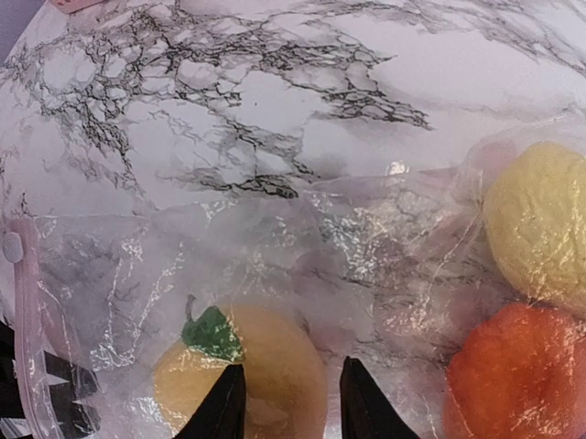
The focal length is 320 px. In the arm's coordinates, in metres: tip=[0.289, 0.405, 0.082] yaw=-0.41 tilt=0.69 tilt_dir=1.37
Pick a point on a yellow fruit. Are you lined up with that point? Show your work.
Yellow fruit: pixel (275, 352)
Going straight down, the gripper lands at: (295, 370)
Offset right in the picture: about -0.008 m
Offset up in the picture: about 0.005 m
Picture right, in the arm's axes = (cos(yaw), sin(yaw)) = (cos(-0.41), sin(-0.41)) = (0.917, -0.399)
Picture up, in the arm's axes = (-sin(yaw), cos(yaw)) = (0.399, 0.917)
Move = offset right * picture right + offset up * picture up = -0.008 * (0.917, -0.399) + 0.005 * (0.399, 0.917) = (-0.005, 0.008) m
Goal = tip + move = (0.289, 0.405) + (-0.005, 0.008) = (0.284, 0.413) m
Length of the move = sqrt((-0.005)^2 + 0.008^2) = 0.009 m
Lined up (within 0.02 m)? 0.009 < 0.02, so yes
